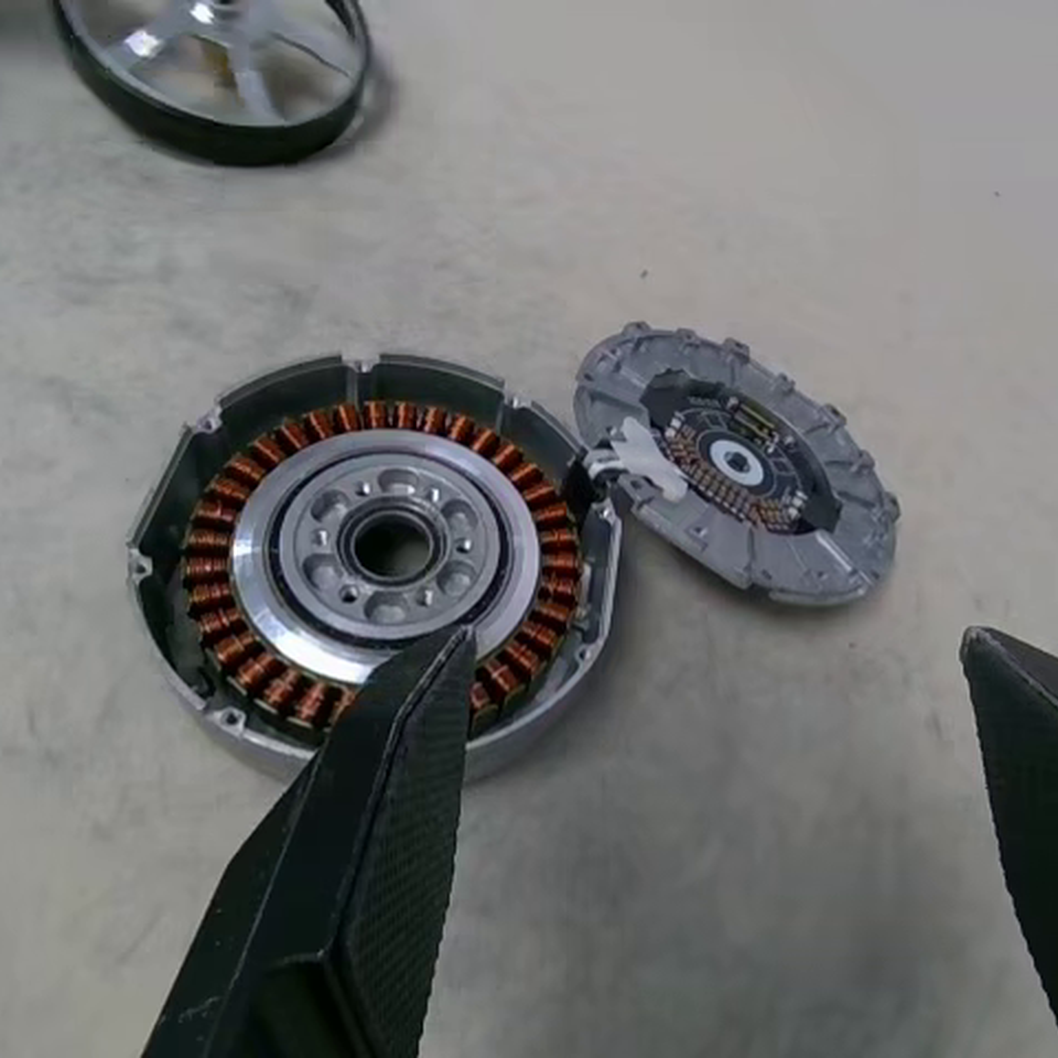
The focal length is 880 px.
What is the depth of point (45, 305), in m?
0.189
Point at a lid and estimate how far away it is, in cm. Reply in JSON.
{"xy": [737, 468], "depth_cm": 20.5}
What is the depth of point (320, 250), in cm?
21.9
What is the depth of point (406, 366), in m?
0.183
